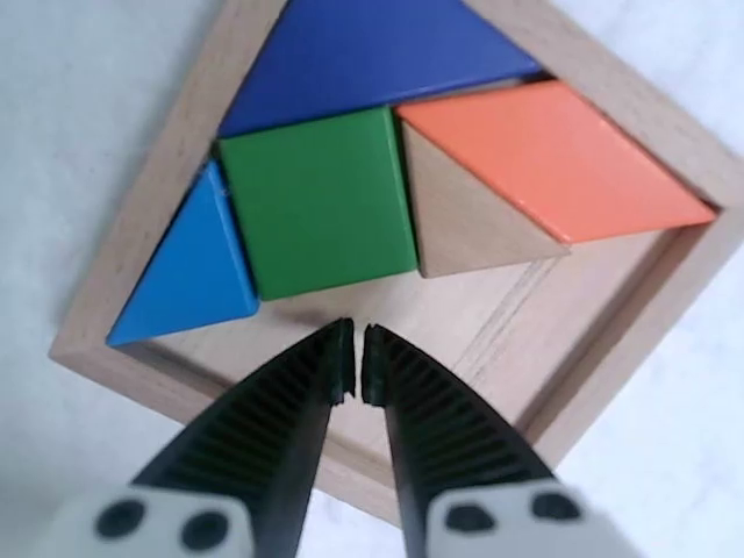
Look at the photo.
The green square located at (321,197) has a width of 3.7 centimeters.
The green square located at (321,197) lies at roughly 11.4 centimeters from the camera.
